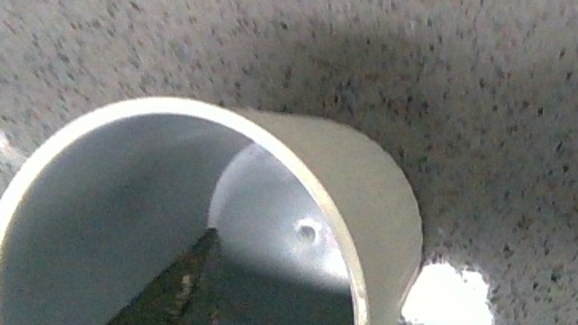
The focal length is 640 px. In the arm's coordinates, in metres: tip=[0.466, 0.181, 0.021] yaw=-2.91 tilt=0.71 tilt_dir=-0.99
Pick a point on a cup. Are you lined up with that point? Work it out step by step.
Cup: at (285, 255)
Spot straight below the gripper: (461, 220)
Gap right in the image: about -0.057 m
Gap up in the image: about -0.013 m
Image right, in the arm's axes = (cos(yaw), sin(yaw)) = (cos(-2.91), sin(-2.91)) = (-0.973, -0.230)
Image up, in the arm's axes = (-sin(yaw), cos(yaw)) = (0.230, -0.973)
Move = gap right * image right + gap up * image up = -0.057 * (-0.973, -0.230) + (-0.013) * (0.230, -0.973) = (0.052, 0.026) m
Goal = tip + move = (0.466, 0.181) + (0.052, 0.026) = (0.518, 0.207) m
Distance to move = sqrt(0.052^2 + 0.026^2) = 0.058 m
Lined up (within 0.02 m)? 0.058 >= 0.02, so no
